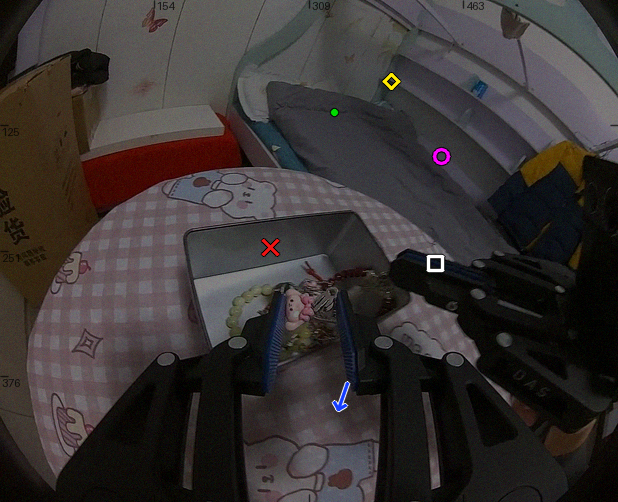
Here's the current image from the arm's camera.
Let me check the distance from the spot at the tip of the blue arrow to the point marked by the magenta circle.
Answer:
roughly 1675 millimetres
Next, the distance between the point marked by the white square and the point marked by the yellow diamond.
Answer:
My estimate is 1965 millimetres.
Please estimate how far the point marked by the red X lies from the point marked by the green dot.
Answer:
roughly 1138 millimetres
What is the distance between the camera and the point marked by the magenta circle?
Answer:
About 1402 millimetres.
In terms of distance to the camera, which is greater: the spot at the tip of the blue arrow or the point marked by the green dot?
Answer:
The point marked by the green dot, I'd say.
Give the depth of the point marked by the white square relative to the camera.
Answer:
Depth: 111 millimetres.
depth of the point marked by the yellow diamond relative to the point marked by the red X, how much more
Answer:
Approximately 1328 millimetres.
